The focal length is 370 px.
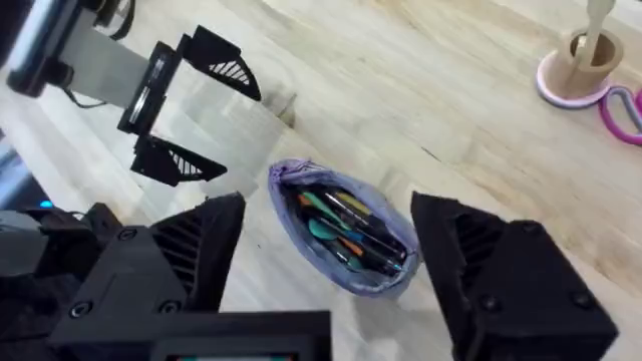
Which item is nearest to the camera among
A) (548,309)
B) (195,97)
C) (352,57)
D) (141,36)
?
(548,309)

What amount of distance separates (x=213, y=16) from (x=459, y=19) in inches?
16.27

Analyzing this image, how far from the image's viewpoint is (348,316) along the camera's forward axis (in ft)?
1.48

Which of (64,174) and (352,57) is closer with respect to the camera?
(352,57)

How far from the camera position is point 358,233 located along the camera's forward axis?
1.447ft

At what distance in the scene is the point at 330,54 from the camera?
0.56 m

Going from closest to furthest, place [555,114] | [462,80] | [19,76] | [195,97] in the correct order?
[19,76] < [555,114] < [462,80] < [195,97]

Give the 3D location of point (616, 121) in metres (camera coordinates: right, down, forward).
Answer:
(0.340, -0.063, 0.428)

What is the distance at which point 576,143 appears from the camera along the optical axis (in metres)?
0.44

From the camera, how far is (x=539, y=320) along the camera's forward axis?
10.1 cm

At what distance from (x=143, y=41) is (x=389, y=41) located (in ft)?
1.49

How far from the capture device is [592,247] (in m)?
0.40

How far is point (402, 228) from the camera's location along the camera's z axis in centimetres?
40.4

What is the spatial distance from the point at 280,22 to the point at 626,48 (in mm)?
480

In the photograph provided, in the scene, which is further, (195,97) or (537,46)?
(195,97)

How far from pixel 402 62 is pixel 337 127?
13.2 cm

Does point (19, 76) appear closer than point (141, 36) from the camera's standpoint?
Yes

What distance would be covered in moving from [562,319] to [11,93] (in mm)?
966

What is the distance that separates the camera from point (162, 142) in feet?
1.35

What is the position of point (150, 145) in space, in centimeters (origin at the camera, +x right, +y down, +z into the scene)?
(-19.2, -3.2, 40.4)

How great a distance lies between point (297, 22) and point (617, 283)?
54.8cm

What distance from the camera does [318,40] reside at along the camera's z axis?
575 millimetres

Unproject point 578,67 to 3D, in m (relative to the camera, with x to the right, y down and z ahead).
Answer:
(0.270, -0.115, 0.391)
